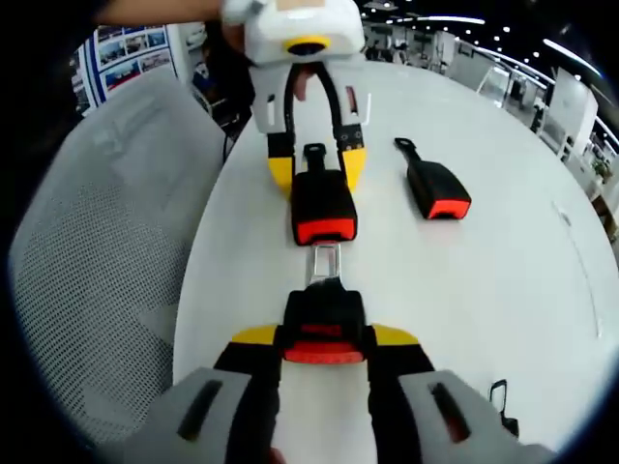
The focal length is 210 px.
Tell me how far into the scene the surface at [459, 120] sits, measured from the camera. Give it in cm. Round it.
33 centimetres.
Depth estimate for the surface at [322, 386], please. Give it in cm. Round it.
10 centimetres.
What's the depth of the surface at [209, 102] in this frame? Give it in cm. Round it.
128 centimetres.
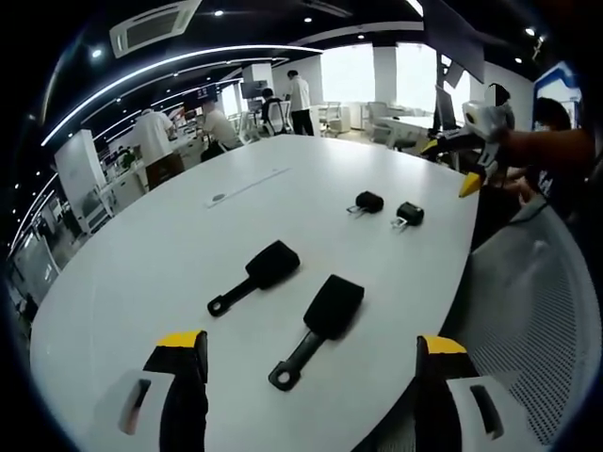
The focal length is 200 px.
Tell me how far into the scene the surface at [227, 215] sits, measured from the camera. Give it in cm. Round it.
44 centimetres.
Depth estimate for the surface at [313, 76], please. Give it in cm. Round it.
359 centimetres.
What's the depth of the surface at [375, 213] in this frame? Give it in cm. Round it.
40 centimetres.
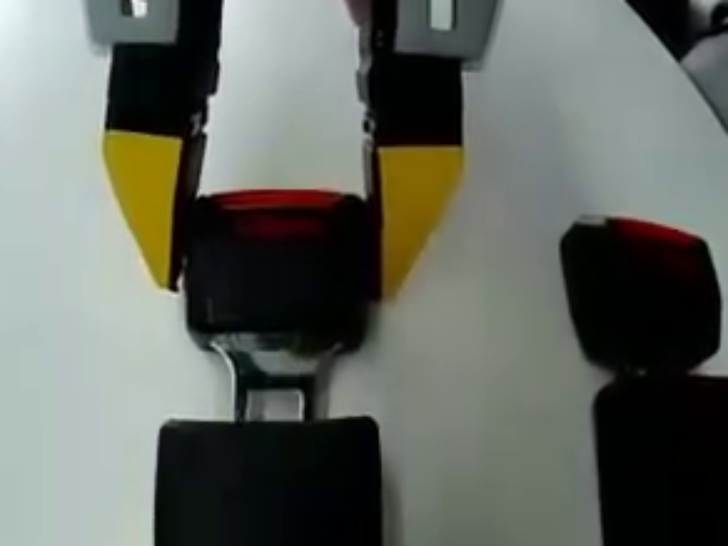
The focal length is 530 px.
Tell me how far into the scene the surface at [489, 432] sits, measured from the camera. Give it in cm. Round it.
14 centimetres.
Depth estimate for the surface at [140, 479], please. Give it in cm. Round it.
12 centimetres.
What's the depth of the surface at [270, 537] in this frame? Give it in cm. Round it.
9 centimetres.
